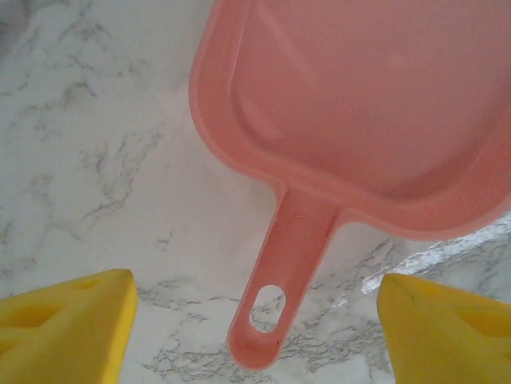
Looking at the frame, which way is the pink dustpan from the dustpan handle, up or down? up
In this gripper camera view, is the dustpan handle too wide to fit between fingers that open to 0.055 meters? True or false? false
Which way must the pink dustpan move to be centred horizontally in the photo, right or left? left
